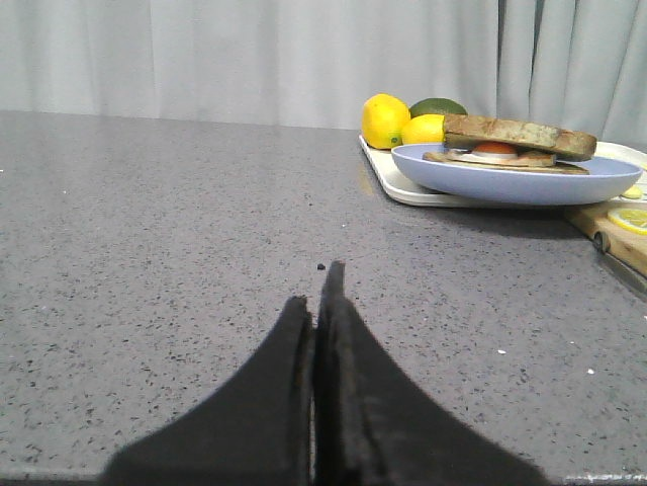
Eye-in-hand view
If the wooden cutting board at pixel (628, 247) had to be moved to sit on the centre marker, should it go left or right?
left
Suppose a fan blew on the wooden cutting board at pixel (628, 247) from the side that faces away from the centre of the picture. Which way would it get pushed, left or right?
left
